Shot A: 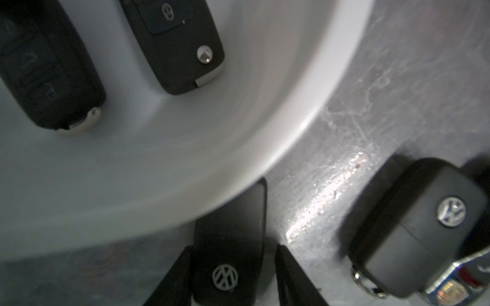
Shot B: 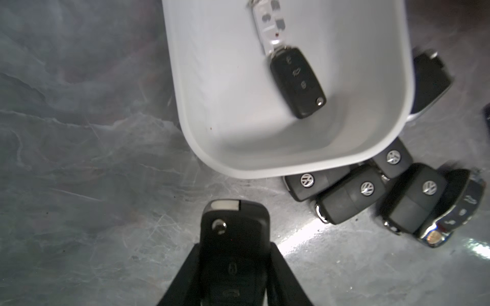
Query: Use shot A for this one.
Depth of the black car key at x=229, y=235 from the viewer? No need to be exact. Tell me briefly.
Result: About 8 centimetres from the camera.
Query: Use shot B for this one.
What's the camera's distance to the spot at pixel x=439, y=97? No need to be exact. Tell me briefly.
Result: Around 16 centimetres.
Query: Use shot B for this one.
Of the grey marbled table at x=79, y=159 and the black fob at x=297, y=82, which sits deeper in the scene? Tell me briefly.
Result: The grey marbled table, it's more distant.
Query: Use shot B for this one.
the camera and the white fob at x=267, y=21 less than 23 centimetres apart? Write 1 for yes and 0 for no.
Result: 1
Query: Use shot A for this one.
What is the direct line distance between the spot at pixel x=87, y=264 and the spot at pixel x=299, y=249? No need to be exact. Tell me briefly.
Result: 12 centimetres
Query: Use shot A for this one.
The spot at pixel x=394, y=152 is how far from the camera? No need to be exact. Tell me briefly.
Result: 10 centimetres from the camera.
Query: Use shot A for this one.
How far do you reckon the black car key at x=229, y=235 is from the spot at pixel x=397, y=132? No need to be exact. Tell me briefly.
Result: About 10 centimetres, straight-line.
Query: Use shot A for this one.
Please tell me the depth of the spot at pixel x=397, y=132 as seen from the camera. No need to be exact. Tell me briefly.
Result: The camera is 10 centimetres from the spot at pixel x=397, y=132.
